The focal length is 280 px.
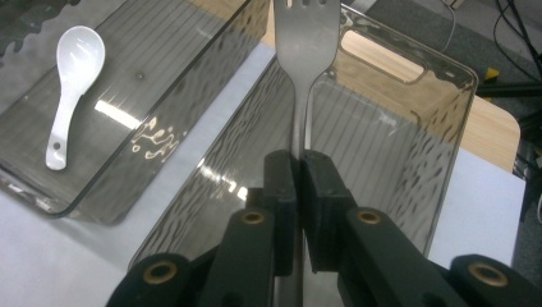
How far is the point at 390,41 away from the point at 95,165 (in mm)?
284

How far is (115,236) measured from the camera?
0.23 meters

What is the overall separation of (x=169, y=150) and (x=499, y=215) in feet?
1.06

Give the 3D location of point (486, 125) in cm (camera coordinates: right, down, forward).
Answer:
(25.0, -3.2, 32.0)

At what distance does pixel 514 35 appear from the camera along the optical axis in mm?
1223

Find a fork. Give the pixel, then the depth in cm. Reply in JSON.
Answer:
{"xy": [306, 39], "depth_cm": 8.7}

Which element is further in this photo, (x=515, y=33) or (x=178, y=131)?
(x=515, y=33)

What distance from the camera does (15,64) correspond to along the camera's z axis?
0.783ft

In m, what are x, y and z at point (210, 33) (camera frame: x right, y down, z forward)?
(-0.066, -0.131, 0.304)

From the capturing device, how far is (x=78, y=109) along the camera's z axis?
0.26 m

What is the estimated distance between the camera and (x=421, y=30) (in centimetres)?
119.2

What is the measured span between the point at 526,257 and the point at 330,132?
3.274ft

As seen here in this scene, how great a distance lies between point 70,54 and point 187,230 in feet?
0.64

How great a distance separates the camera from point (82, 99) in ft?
0.85

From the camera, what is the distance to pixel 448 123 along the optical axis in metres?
0.24

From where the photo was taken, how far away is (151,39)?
11.50 inches

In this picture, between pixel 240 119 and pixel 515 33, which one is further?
pixel 515 33

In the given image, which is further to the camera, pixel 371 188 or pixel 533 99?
pixel 533 99
